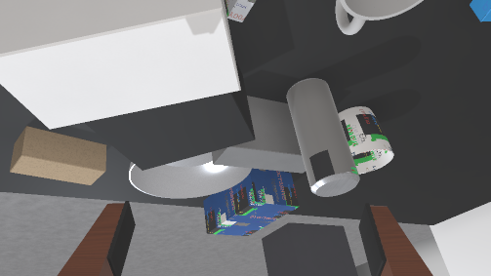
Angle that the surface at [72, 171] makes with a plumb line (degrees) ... 89
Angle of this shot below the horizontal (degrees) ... 30
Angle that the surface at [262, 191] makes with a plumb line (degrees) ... 0
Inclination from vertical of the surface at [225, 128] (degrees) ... 90
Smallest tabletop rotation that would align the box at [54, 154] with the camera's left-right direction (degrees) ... 42
